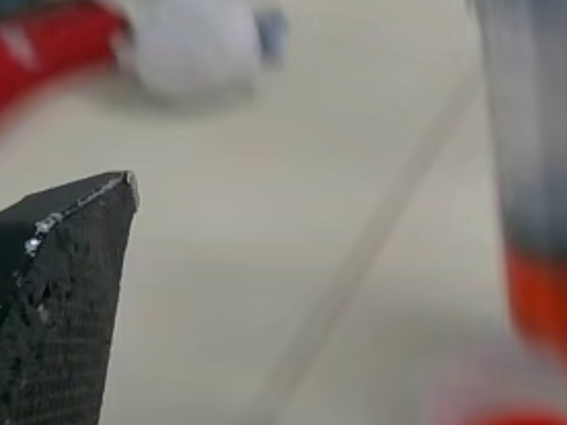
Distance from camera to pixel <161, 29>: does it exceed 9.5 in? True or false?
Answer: True
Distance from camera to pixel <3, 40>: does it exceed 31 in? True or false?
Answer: False
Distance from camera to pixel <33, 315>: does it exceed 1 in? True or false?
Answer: True
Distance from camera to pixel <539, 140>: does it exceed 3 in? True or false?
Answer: True
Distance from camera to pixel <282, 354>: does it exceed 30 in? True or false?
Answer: False
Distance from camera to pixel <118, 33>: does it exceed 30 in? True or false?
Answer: False
